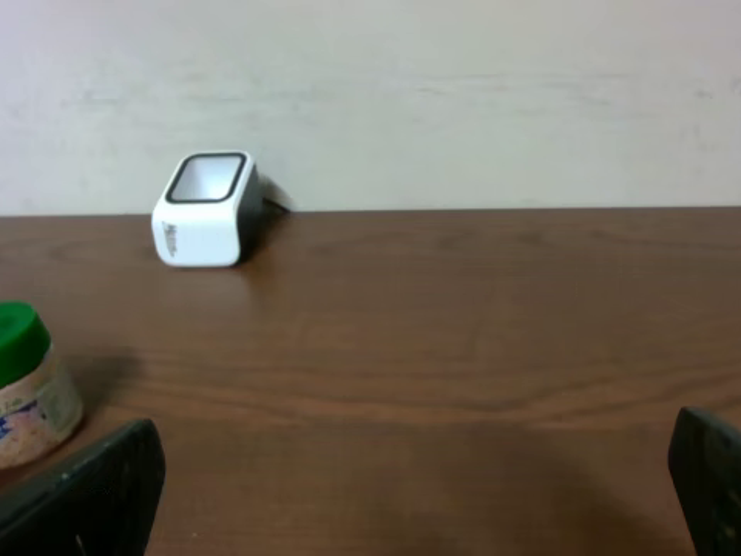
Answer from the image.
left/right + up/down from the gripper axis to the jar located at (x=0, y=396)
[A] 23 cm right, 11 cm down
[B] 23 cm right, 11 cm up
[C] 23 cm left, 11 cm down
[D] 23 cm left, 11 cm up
[C]
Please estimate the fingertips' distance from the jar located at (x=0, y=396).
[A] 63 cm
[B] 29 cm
[B]
